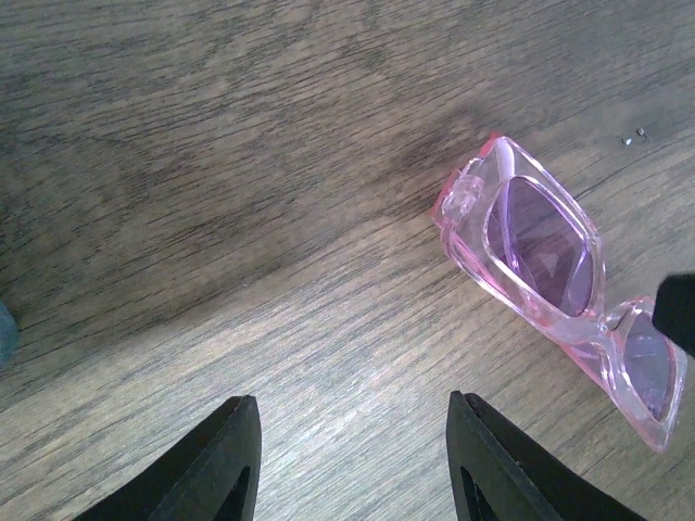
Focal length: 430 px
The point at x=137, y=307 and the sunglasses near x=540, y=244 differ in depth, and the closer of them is the point at x=137, y=307.
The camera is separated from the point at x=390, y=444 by 0.151 meters.
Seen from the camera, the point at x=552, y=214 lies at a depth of 0.133 meters.
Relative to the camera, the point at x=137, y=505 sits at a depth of 0.053 meters.
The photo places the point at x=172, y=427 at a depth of 0.121 meters.
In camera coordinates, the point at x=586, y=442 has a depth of 0.191 meters.
